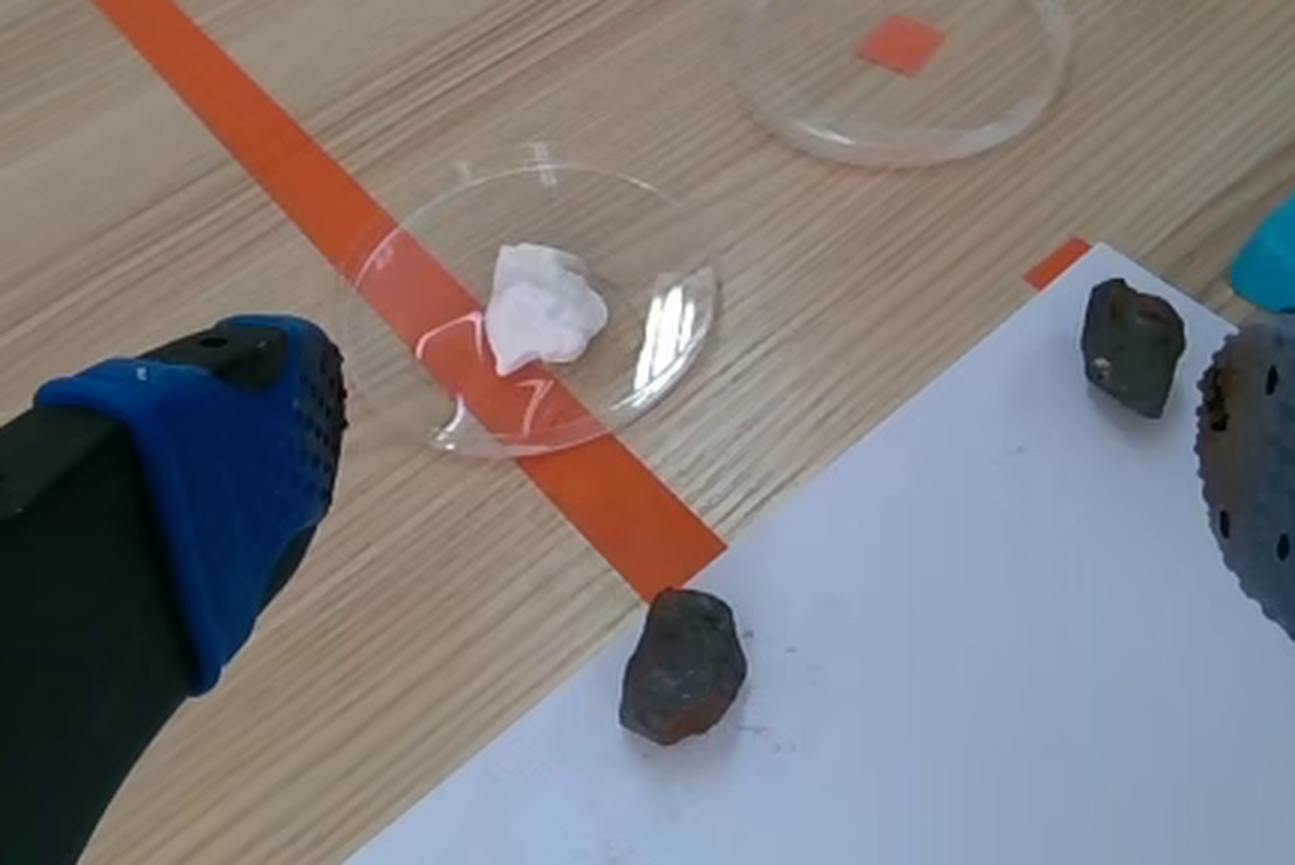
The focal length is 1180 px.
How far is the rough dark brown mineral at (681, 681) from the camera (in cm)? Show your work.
Physical span: about 2.6 cm
Opposite edges: (658, 740), (714, 601)
Span in pixels = sqrt((714 - 658)^2 + (740 - 601)^2) = 150 px
Distance = focal length * physical span / span in pixels = 1180 * 2.6 / 150 = 20.5 cm
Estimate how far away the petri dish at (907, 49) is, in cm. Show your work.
Physical span: about 9.2 cm
Opposite edges: (731, 49), (1069, 49)
Span in pixels = 1069 - 731 = 338 px
Distance = focal length * physical span / span in pixels = 1180 * 9.2 / 338 = 32.1 cm
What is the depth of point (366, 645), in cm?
23.2
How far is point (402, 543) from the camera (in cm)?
24.5
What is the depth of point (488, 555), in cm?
24.1
